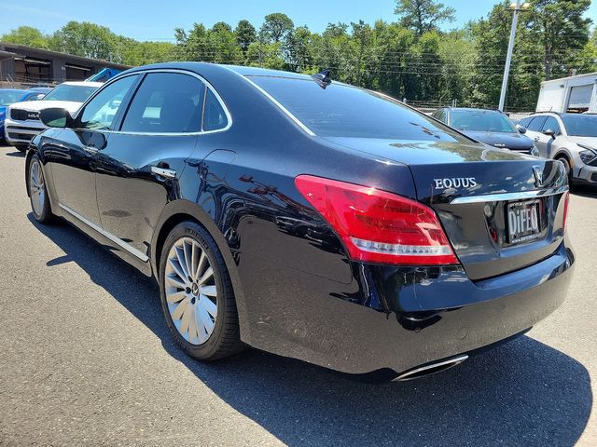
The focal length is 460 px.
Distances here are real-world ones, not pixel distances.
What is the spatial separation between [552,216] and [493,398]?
100 cm

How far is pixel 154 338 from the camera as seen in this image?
2.88m

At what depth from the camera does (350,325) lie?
1829mm

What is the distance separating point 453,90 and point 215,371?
78.3m

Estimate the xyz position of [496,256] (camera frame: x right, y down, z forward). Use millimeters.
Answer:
(862, 144, 2012)

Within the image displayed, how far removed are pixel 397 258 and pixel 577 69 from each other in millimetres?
75871

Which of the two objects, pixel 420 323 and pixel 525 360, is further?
pixel 525 360

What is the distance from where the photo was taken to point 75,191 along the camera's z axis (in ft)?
13.0

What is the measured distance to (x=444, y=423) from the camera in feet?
7.22

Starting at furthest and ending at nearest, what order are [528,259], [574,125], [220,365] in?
[574,125] > [220,365] > [528,259]

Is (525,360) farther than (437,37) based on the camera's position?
No

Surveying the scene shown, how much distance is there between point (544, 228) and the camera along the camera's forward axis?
2332 millimetres

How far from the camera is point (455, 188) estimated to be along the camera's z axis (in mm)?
1862

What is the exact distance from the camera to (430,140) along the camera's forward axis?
2.53m

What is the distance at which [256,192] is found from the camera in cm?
213

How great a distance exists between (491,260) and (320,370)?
88 centimetres

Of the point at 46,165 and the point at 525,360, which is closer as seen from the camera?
the point at 525,360

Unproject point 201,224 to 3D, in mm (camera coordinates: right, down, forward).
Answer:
(-512, 7, 2455)

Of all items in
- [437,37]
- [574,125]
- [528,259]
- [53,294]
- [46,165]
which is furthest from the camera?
[437,37]

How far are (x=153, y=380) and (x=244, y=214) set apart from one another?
1.05 m

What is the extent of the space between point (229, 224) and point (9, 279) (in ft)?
8.02

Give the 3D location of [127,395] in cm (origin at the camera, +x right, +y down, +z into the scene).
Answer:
(-85, 86, 230)

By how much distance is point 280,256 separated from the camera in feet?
6.59
